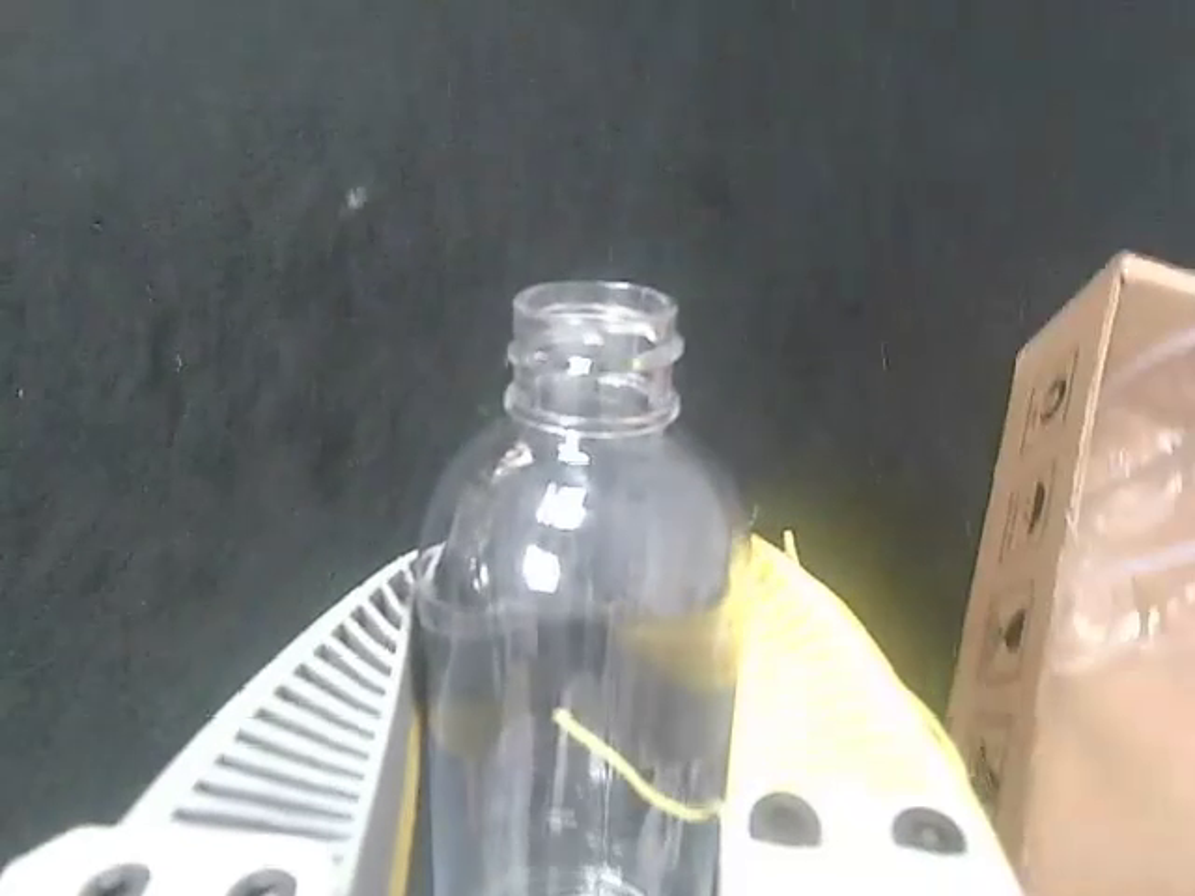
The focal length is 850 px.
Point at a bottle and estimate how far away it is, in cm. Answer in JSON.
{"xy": [562, 686], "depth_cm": 10.0}
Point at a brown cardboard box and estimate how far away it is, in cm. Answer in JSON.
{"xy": [1072, 699], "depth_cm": 21.3}
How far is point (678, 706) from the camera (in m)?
0.101
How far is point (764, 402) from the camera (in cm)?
25.1
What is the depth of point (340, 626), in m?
0.107
